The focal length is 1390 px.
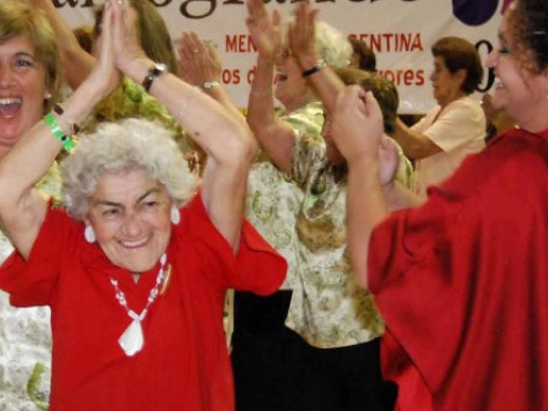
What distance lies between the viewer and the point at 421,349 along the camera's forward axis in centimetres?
247

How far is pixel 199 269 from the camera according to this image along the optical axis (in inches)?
107

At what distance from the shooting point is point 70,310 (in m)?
2.63

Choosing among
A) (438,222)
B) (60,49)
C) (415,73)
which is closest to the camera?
(438,222)

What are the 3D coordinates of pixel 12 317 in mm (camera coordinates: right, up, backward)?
(-555, -239, -2916)

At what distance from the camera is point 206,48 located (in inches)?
136

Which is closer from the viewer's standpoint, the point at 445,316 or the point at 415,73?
the point at 445,316

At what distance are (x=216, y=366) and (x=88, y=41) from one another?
2.28m

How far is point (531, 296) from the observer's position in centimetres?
242

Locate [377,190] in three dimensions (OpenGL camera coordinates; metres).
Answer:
(0.18, 0.03, -2.49)

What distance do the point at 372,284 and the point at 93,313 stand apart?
21.2 inches

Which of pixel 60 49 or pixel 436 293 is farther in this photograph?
pixel 60 49

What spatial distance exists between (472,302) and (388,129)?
73.7 inches

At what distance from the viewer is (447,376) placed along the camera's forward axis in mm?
2462

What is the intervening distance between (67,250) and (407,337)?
689 millimetres

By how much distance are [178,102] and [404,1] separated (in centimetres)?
639

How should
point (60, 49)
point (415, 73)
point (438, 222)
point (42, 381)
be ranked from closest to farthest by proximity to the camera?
point (438, 222), point (42, 381), point (60, 49), point (415, 73)

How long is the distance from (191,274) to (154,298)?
0.33 feet

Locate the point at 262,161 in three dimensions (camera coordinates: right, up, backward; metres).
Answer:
(-0.04, 0.14, -4.41)

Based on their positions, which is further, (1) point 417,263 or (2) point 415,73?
(2) point 415,73

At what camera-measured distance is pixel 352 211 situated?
2.50 m

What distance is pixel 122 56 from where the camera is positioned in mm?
2775

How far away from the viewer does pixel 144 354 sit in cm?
259
